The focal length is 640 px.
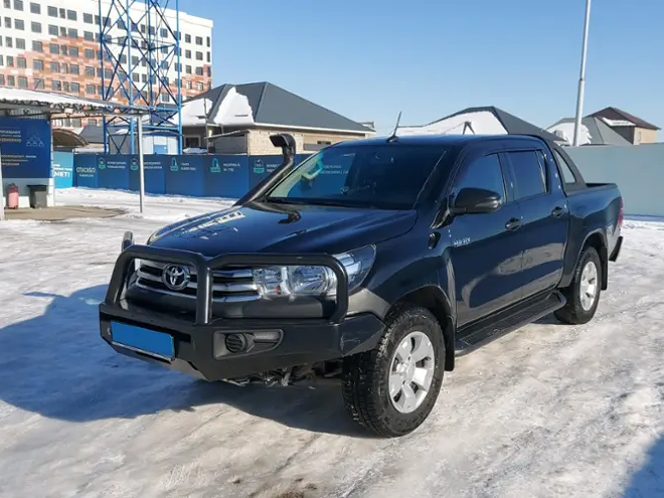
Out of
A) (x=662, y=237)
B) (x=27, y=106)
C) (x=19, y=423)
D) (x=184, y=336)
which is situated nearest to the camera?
(x=184, y=336)

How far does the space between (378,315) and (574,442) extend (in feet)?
4.62

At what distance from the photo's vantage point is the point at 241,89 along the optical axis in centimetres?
4867

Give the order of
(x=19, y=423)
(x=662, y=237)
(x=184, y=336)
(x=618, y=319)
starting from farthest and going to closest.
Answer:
(x=662, y=237) → (x=618, y=319) → (x=19, y=423) → (x=184, y=336)

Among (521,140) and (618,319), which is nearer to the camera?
(521,140)

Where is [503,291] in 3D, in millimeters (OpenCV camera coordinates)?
(1266, 312, 4663)

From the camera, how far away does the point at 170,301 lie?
355cm

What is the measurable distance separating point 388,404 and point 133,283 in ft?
5.49

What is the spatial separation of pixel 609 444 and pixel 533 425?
45cm

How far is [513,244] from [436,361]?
1308 millimetres

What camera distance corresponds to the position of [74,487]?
129 inches

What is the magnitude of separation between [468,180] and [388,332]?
1450 millimetres

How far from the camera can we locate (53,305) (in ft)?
22.6

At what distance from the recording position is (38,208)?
754 inches

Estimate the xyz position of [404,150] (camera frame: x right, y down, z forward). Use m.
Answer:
(0.54, -0.74, 4.74)

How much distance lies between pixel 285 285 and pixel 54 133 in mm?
34849

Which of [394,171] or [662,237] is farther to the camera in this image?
[662,237]

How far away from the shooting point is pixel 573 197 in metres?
5.75

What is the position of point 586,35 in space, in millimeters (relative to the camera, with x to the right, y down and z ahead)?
(8482, -7122, 21028)

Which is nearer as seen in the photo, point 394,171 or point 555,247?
point 394,171

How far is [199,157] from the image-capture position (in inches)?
1052

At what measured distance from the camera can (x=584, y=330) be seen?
19.6 ft

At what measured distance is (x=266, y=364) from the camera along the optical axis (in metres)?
3.30
